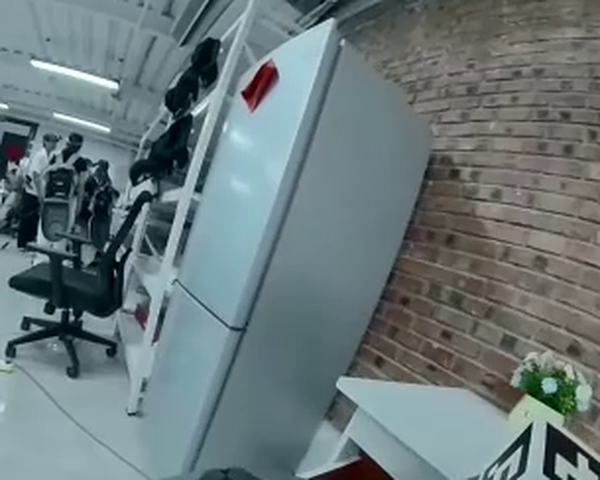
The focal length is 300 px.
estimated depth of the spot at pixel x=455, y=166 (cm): 107.3
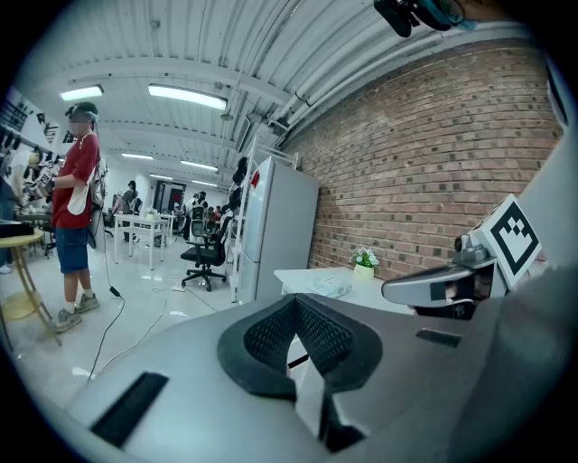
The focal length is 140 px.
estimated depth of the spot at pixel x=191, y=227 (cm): 275.3
